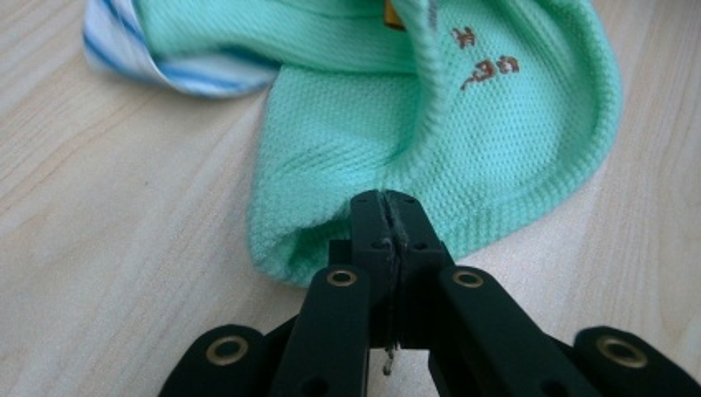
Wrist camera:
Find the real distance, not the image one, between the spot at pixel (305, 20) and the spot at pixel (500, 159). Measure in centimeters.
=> Estimated: 8.2 centimeters.
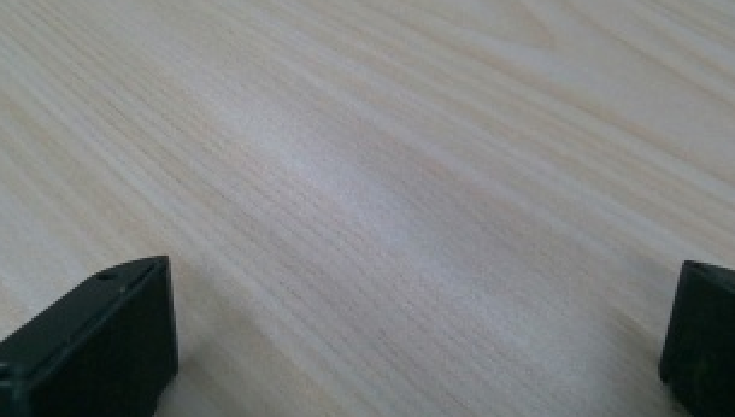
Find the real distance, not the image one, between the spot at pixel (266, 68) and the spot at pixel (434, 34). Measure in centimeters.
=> Estimated: 4.5 centimeters.
